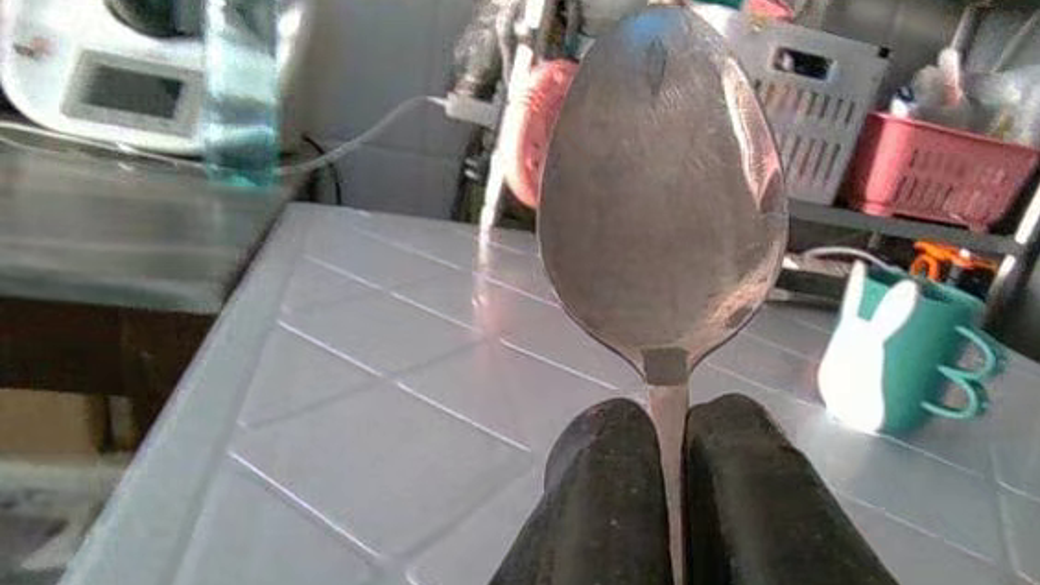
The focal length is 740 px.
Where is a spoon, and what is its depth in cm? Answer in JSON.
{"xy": [661, 218], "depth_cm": 11.9}
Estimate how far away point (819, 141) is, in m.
0.903
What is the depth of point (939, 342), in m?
0.435
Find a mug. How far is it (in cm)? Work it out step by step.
Location: (904, 329)
Edges: (834, 335), (981, 384)
Apparent size = sqrt((981 - 834)^2 + (384 - 335)^2) = 155 px
True size: about 9.1 cm
Distance = focal length * true size / apparent size = 740 * 9.1 / 155 = 43.4 cm
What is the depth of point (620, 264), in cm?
12.0
